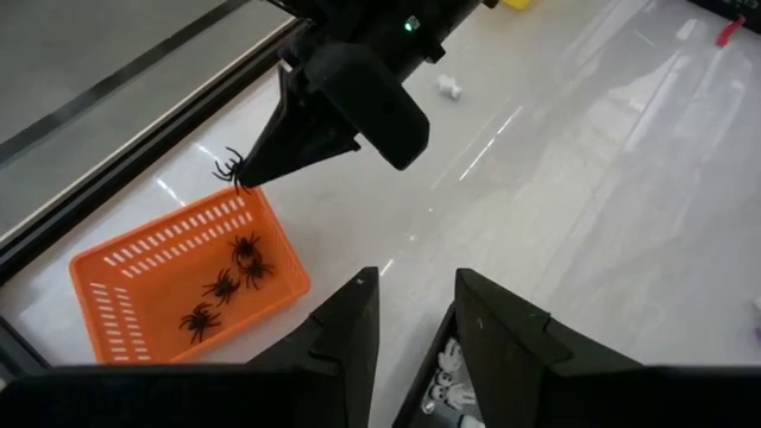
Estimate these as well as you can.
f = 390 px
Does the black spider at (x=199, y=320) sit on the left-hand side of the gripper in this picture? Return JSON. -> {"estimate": true}
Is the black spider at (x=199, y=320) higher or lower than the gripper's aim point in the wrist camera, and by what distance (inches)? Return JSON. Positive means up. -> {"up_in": -5.5}
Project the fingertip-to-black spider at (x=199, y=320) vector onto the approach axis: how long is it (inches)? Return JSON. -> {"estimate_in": 7.1}
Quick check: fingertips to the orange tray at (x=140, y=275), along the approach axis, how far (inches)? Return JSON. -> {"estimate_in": 7.9}
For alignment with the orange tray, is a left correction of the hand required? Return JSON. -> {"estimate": true}
